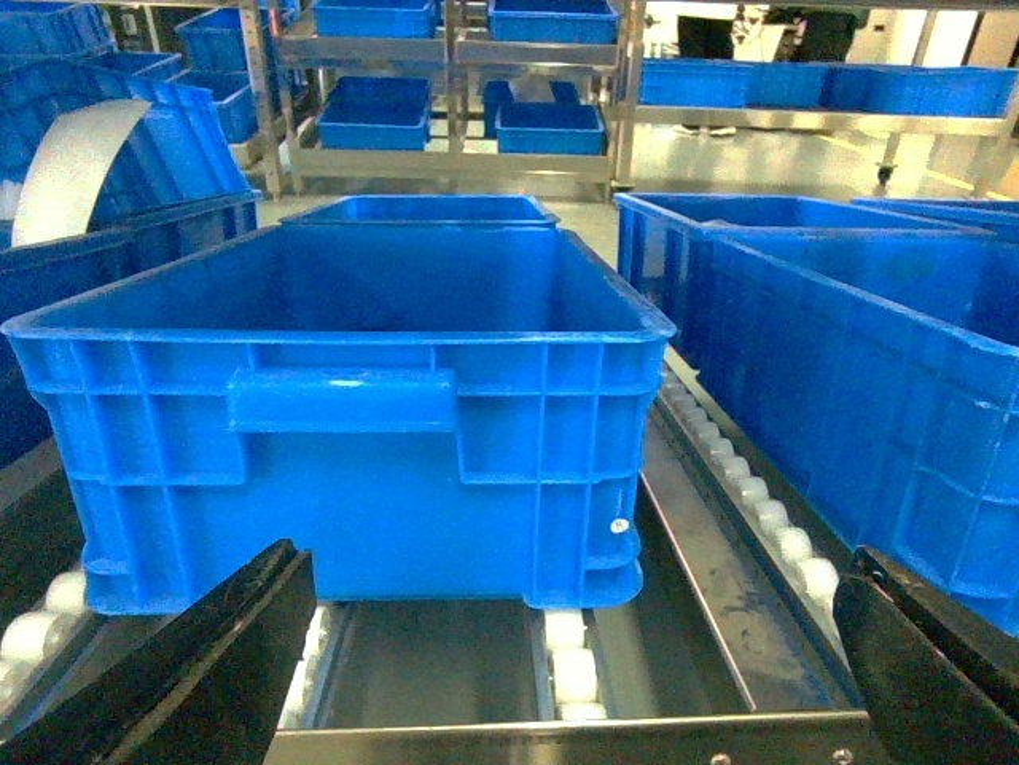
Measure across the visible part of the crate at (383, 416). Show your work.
Actual size ≈ 29.5 cm
Edge pixels: (53, 421), (645, 413)
Size in pixels = √((645 − 53)² + (421 − 413)²) = 592 px
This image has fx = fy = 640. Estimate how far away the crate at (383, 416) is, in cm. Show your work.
Depth = focal length × actual size / size in pixels = 640 × 29.5 / 592 = 31.9 cm
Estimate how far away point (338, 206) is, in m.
1.003
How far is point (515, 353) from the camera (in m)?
0.303
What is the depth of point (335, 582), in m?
0.356
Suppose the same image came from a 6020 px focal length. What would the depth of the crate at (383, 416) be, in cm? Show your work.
Depth = focal length × actual size / size in pixels = 6020 × 29.5 / 592 = 300.0 cm
